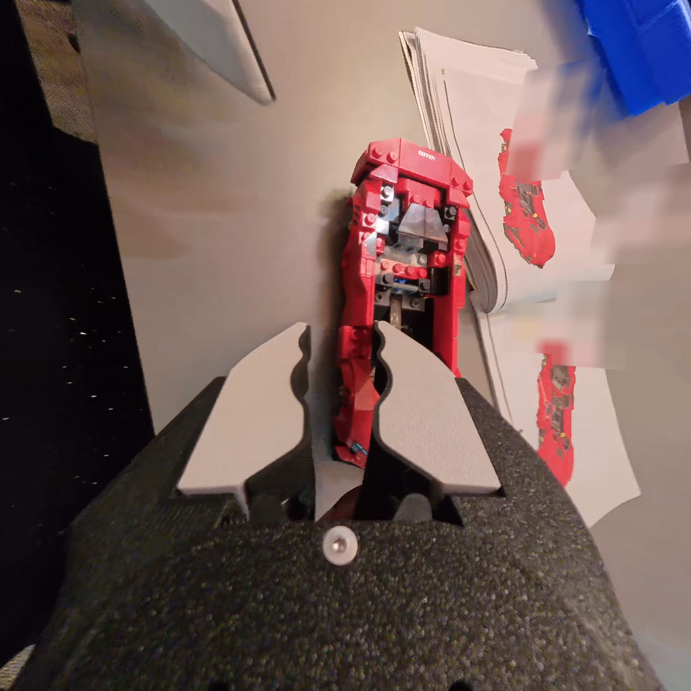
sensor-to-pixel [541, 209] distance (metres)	0.21
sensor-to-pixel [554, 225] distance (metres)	0.21
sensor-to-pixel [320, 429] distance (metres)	0.15
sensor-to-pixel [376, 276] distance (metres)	0.15
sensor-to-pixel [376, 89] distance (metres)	0.18
